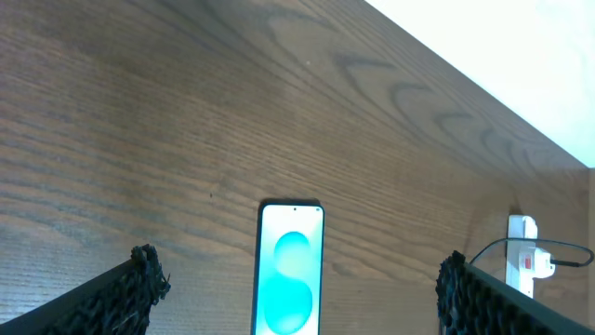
<question>From the jaws, how far left or right is the phone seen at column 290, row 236 in centimeters? Positive means right.</question>
<answer>-0.9</answer>
<question>Does the TCP fall short of the phone after 10 cm along its heading?</question>
<answer>Yes.</answer>
